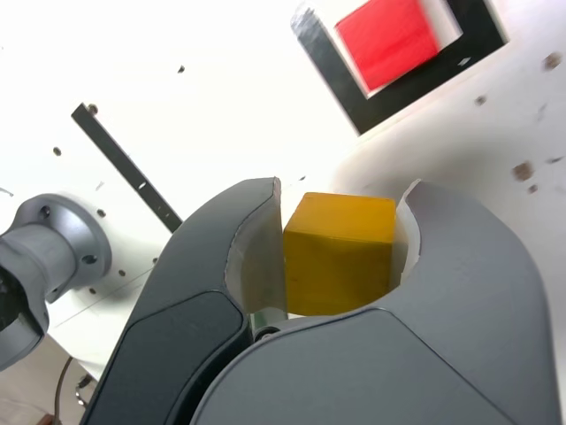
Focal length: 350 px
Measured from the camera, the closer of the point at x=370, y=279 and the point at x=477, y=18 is the point at x=370, y=279.
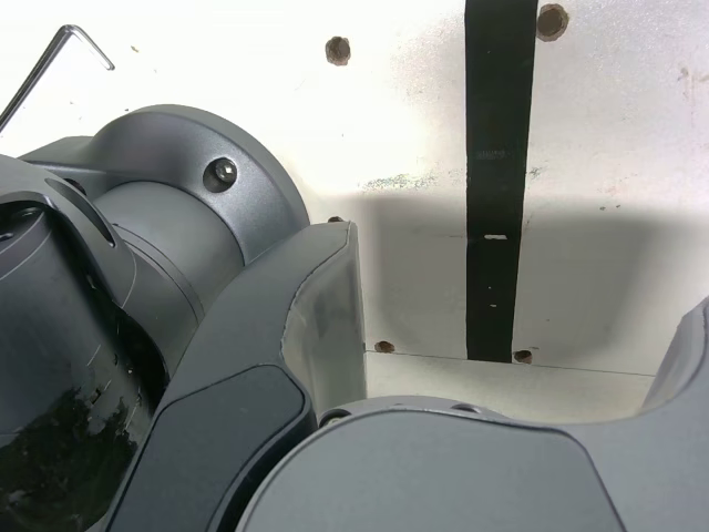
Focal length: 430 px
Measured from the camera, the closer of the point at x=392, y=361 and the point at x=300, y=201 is the point at x=300, y=201.
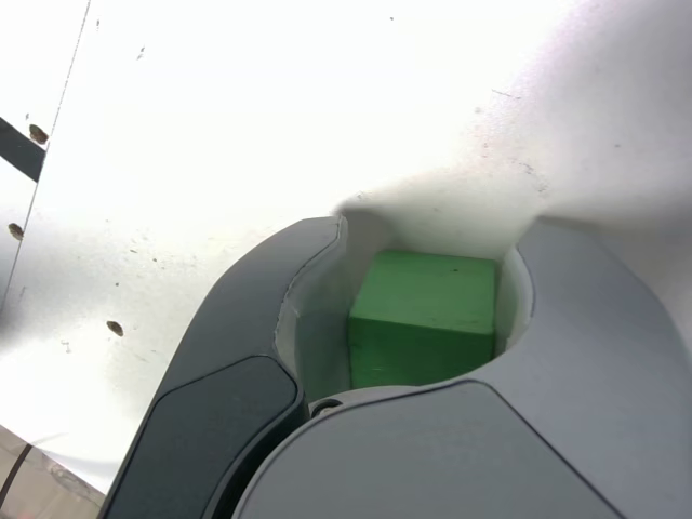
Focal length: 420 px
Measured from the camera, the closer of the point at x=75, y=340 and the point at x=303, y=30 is the point at x=303, y=30.
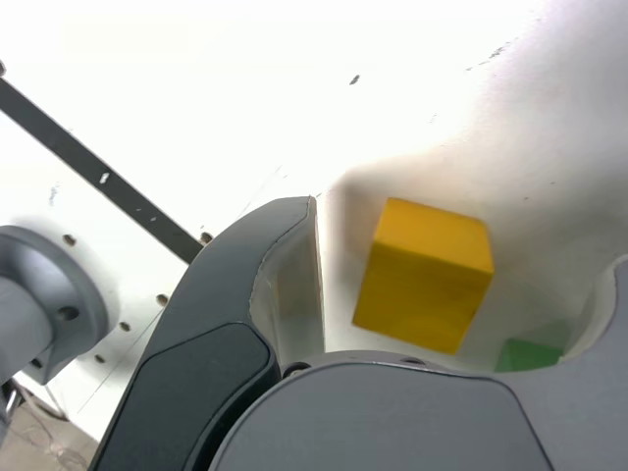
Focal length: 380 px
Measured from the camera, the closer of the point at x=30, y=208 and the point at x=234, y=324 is the point at x=234, y=324.
